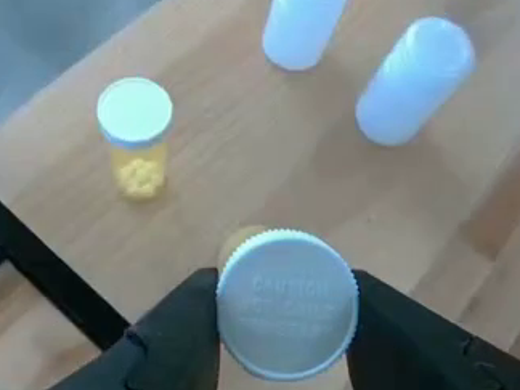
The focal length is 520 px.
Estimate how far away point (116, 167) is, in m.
0.214
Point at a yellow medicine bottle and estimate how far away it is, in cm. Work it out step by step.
Location: (284, 302)
Edges: (287, 228), (287, 381)
Size in pixels = 381 - 228 = 153 px
Real size ≈ 2.7 cm
Depth = focal length · real size / size in pixels = 520 · 2.7 / 153 = 9.2 cm
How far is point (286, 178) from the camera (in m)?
0.251
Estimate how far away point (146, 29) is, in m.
0.273
